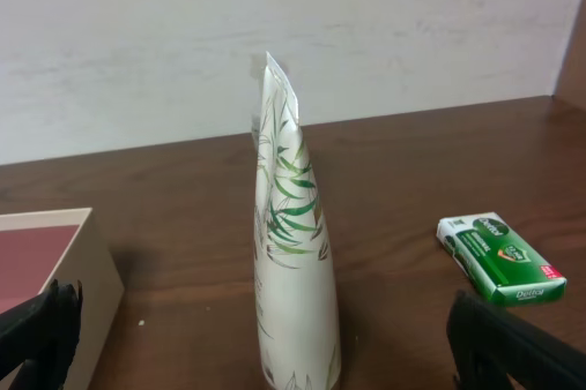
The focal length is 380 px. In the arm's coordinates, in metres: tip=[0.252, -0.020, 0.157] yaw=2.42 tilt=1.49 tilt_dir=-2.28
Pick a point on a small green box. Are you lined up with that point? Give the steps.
Small green box: at (513, 276)
Going straight down, the gripper lands: below the image
Offset right in the image: about 0.166 m
Offset up in the image: about 0.140 m
Image right, in the arm's axes = (cos(yaw), sin(yaw)) = (cos(2.42), sin(2.42)) = (-0.751, 0.661)
Image up, in the arm's axes = (-sin(yaw), cos(yaw)) = (-0.661, -0.751)
Move = offset right * image right + offset up * image up = 0.166 * (-0.751, 0.661) + 0.140 * (-0.661, -0.751) = (-0.217, 0.005) m
New position = tip + move = (0.252, -0.020) + (-0.217, 0.005) = (0.035, -0.015) m
Length of the move = sqrt((-0.217)^2 + 0.005^2) = 0.217 m
Lined up (within 0.02 m)? 0.217 >= 0.02, so no
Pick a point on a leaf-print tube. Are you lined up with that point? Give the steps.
Leaf-print tube: at (295, 291)
Going straight down, the gripper lands: below the image
Offset right in the image: about 0.008 m
Offset up in the image: about 0.064 m
Image right, in the arm's axes = (cos(yaw), sin(yaw)) = (cos(2.42), sin(2.42)) = (-0.751, 0.661)
Image up, in the arm's axes = (-sin(yaw), cos(yaw)) = (-0.661, -0.751)
Move = offset right * image right + offset up * image up = 0.008 * (-0.751, 0.661) + 0.064 * (-0.661, -0.751) = (-0.048, -0.043) m
New position = tip + move = (0.252, -0.020) + (-0.048, -0.043) = (0.204, -0.063) m
Length of the move = sqrt((-0.048)^2 + (-0.043)^2) = 0.064 m
Lined up (within 0.02 m)? 0.064 >= 0.02, so no
